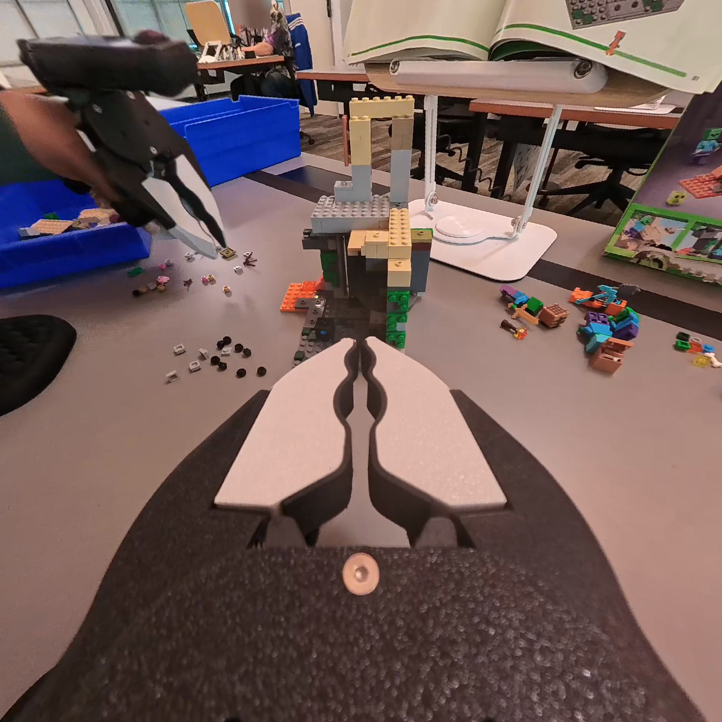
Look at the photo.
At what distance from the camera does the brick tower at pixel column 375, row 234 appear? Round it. 21 cm
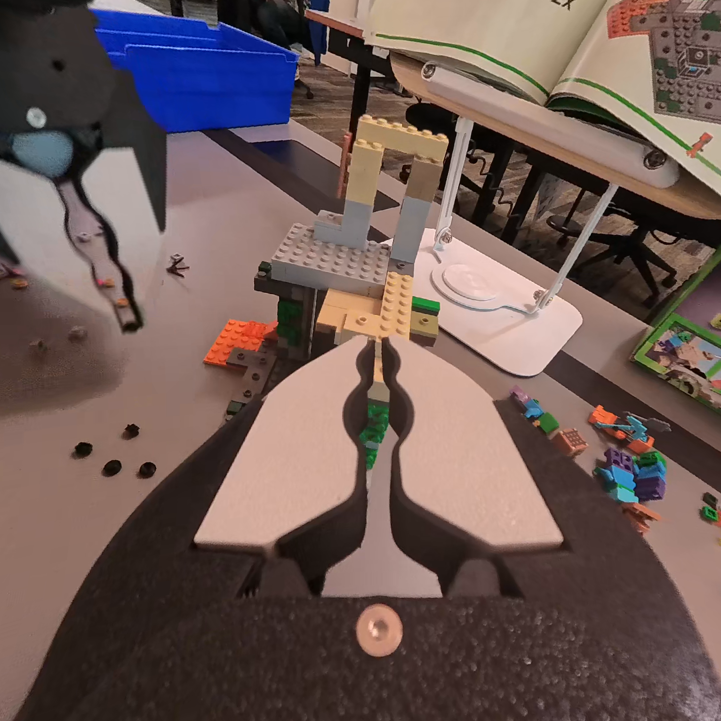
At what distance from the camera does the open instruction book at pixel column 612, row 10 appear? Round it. 22 cm
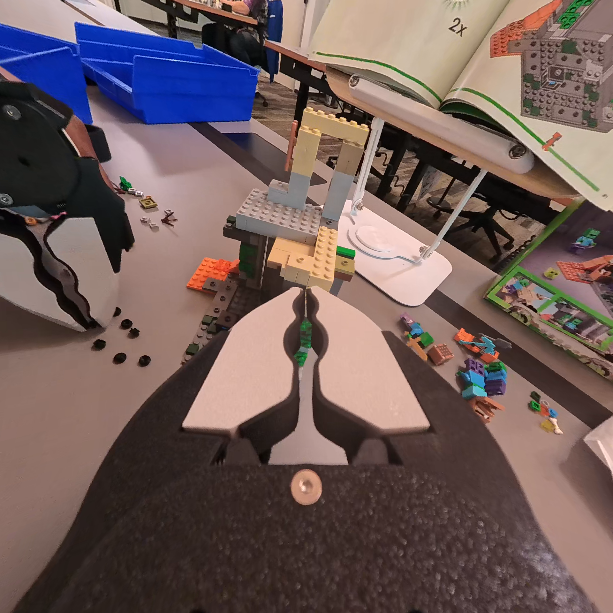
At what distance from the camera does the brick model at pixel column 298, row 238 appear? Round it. 20 cm
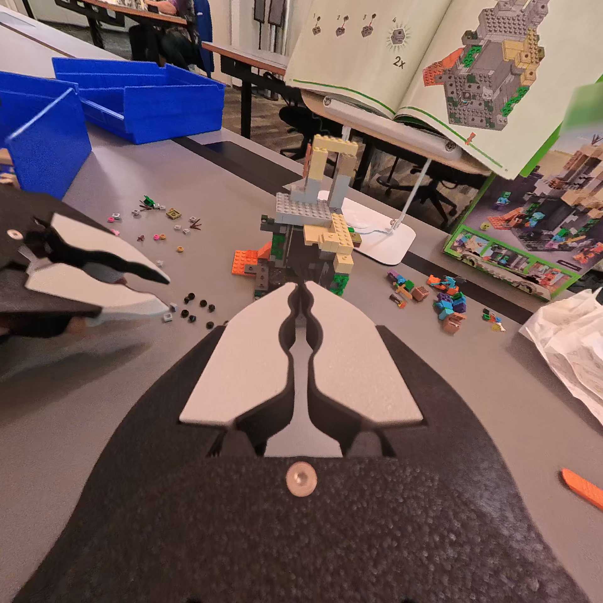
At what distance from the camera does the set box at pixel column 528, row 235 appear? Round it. 40 cm
